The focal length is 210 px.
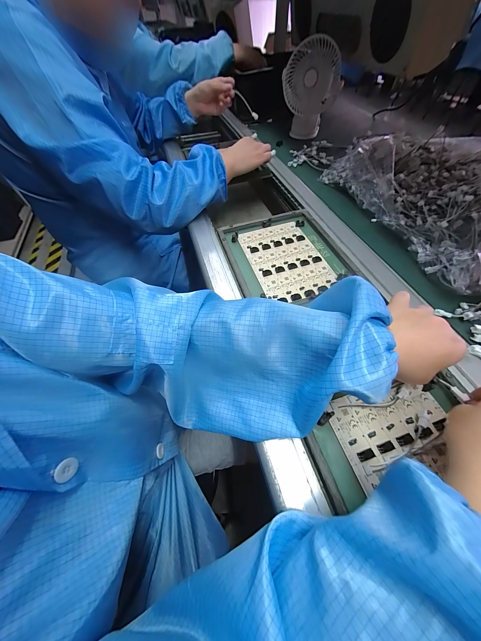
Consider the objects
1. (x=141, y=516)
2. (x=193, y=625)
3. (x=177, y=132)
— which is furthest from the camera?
(x=177, y=132)

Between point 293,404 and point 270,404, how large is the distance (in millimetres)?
25

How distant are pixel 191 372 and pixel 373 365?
19.2 centimetres

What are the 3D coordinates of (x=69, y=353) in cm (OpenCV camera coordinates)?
(-16.0, 3.1, 20.0)

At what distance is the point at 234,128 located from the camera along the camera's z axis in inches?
33.02

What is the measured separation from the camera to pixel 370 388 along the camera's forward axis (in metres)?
0.16

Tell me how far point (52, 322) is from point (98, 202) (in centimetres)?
32.3

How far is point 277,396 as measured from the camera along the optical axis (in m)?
0.24

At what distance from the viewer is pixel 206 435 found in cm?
40.8

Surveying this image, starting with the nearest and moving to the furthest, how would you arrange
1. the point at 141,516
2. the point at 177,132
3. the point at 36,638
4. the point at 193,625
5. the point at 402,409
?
the point at 36,638 → the point at 193,625 → the point at 402,409 → the point at 141,516 → the point at 177,132

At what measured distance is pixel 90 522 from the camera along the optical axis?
0.665ft

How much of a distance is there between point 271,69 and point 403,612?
1148mm

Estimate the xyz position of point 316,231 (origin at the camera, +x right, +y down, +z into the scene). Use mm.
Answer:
(154, -178, 428)

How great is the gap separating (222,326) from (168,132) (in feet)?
2.54

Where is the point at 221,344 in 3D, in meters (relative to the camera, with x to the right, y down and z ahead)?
(-0.021, 0.026, 0.234)

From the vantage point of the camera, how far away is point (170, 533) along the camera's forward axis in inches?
13.52

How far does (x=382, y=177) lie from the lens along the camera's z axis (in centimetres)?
46.3

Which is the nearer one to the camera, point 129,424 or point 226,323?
point 226,323

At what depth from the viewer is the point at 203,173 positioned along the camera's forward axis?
1.385 feet

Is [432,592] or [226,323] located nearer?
[432,592]

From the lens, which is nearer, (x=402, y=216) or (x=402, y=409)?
(x=402, y=409)

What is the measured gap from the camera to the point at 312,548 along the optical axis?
165 mm

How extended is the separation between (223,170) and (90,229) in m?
0.41
